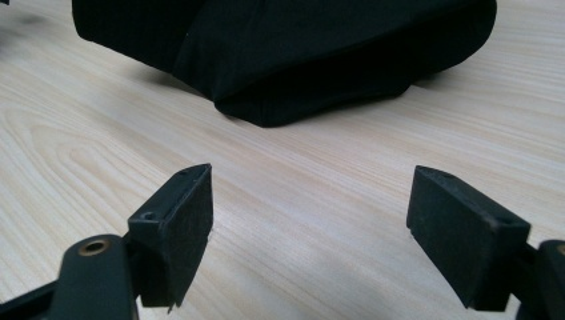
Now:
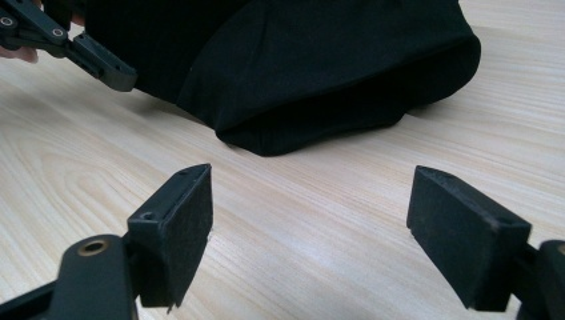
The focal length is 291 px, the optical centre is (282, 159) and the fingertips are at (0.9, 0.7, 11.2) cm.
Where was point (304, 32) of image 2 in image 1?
out of view
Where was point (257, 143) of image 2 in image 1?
[258, 113]
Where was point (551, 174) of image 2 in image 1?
[562, 143]
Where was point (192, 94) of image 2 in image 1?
[188, 62]
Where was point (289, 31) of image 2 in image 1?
out of view
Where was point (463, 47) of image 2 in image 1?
[478, 4]
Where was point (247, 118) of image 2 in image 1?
[247, 85]
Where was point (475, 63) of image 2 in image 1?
[488, 26]
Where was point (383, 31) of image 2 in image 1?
out of view
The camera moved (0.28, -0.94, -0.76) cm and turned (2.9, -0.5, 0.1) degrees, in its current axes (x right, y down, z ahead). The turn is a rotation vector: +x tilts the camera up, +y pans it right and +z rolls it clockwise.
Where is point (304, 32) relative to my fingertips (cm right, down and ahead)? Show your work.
Same point in image 1: out of view, so can't triangulate
Depth by eye ≈ 18.1 cm
Right of the camera = (x − centre x) × depth / focal length = (304 − 282) × 18.1 / 291 = 1.4 cm
Down from the camera = (y − centre y) × depth / focal length = (32 − 159) × 18.1 / 291 = -7.9 cm
From the fingertips = (right, down, depth) − fingertips = (1.4, -7.9, 18.1) − (0.9, 0.7, 11.2) = (0.5, -8.6, 6.9) cm
Between the fingers? no
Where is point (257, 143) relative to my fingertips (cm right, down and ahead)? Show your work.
Same point in image 1: (258, 113)
Lens distortion: small
Without the rotation = (258, 113) rotated by (-2.9, 0.5, -0.1) degrees = (261, 128)
Disparity in y = 128 − 143 = -15 px
Pixels from centre = 128 − 159 = -31 px
Depth = (focal length × move down − pixels from centre × move ahead) / disparity = (291 × (-0.94) − (-31) × (-0.76)) / (-15) = (-273.54 − 23.56) / (-15) = -297.1 / (-15) = 19.8 cm
Right of the camera = (x − centre x) × depth / focal length = (257 − 282) × 19.8 / 291 = -1.7 cm
Down from the camera = (y − centre y) × depth / focal length = (143 − 159) × 19.8 / 291 = -1.1 cm
From the fingertips = (right, down, depth) − fingertips = (-1.7, -1.1, 19.8) − (0.9, 0.7, 11.2) = (-2.6, -1.8, 8.6) cm
Between the fingers? no
